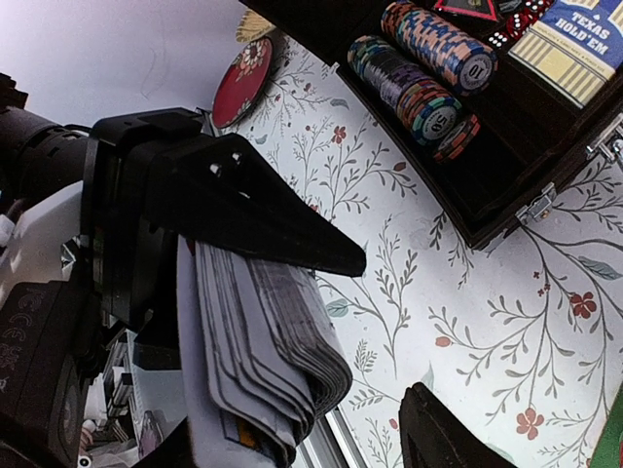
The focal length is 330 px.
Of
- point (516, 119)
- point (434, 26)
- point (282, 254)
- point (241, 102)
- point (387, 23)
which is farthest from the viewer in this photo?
point (241, 102)

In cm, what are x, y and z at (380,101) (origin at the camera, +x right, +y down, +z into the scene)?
(5.0, -9.7, 23.1)

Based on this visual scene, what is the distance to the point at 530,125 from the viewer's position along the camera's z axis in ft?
0.53

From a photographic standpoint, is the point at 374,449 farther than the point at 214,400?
Yes

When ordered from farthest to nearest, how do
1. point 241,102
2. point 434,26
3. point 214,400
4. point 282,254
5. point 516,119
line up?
1. point 241,102
2. point 434,26
3. point 516,119
4. point 282,254
5. point 214,400

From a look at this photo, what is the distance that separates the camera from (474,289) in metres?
0.19

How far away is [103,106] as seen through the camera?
53.4 cm

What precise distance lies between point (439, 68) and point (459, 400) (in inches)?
8.43

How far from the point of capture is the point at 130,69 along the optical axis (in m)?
0.51

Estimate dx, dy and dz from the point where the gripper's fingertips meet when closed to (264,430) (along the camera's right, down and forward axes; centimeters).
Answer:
(-1.2, -0.9, -3.0)

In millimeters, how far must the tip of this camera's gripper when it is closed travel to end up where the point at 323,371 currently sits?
20

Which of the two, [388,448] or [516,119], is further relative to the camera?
[388,448]

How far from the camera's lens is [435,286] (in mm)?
207

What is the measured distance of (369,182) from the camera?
10.50 inches

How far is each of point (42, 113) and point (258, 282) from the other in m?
0.69

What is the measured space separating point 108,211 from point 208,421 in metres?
0.07

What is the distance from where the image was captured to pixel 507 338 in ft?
0.54

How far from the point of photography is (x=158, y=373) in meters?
0.51

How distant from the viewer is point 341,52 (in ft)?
0.87

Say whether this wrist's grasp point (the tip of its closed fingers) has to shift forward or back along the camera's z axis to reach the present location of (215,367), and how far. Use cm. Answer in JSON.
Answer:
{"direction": "back", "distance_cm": 2.5}

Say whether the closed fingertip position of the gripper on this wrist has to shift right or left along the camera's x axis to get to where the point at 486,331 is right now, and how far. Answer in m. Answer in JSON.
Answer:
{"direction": "right", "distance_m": 0.103}

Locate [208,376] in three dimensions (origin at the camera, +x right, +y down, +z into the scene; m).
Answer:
(-0.023, 0.032, 0.065)

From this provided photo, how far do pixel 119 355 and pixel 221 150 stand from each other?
82.9 centimetres

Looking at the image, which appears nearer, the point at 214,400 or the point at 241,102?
the point at 214,400

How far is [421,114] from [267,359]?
0.17m

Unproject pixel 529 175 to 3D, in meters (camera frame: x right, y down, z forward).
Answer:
(0.108, -0.028, 0.141)
